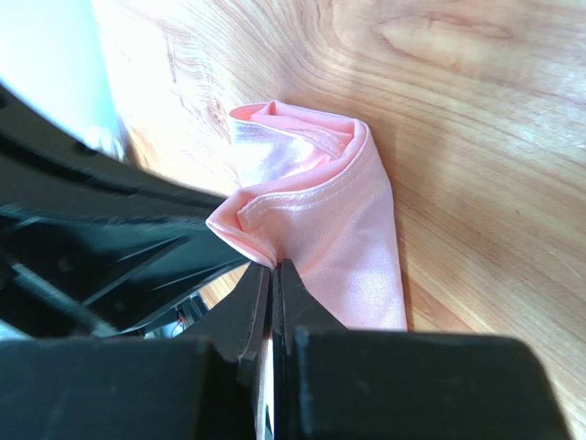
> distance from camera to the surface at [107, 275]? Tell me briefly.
Roughly 0.148 metres from the viewpoint.
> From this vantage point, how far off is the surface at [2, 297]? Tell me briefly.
I'd estimate 0.134 metres.
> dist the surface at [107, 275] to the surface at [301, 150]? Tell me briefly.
Close to 0.094 metres.
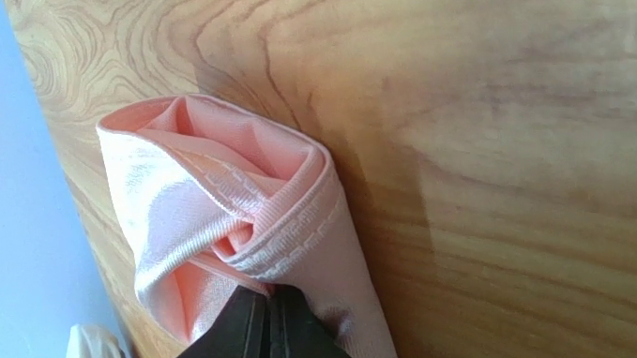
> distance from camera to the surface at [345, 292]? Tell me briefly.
Roughly 0.119 metres from the viewpoint.
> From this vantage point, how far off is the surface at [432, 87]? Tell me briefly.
I'd estimate 0.090 metres.
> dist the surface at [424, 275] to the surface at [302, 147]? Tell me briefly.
Close to 0.035 metres.
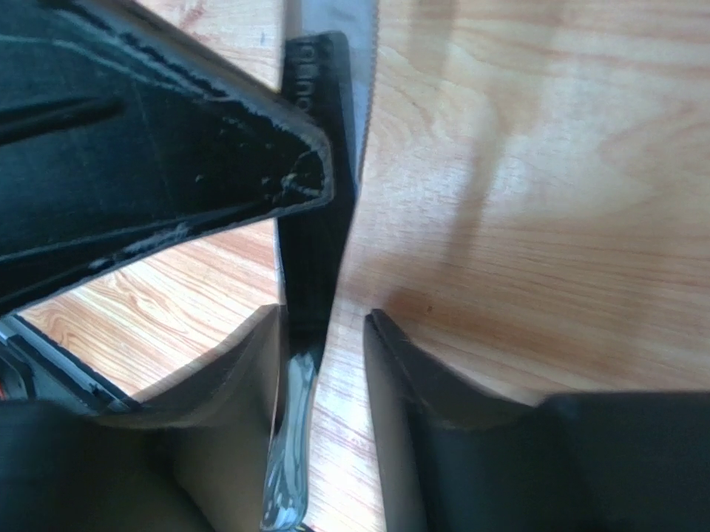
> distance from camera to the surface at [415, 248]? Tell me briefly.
Roughly 0.138 metres from the viewpoint.
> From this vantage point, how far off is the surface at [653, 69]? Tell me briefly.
I'd estimate 0.095 metres.
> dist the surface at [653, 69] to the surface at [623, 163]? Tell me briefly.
Close to 0.018 metres.
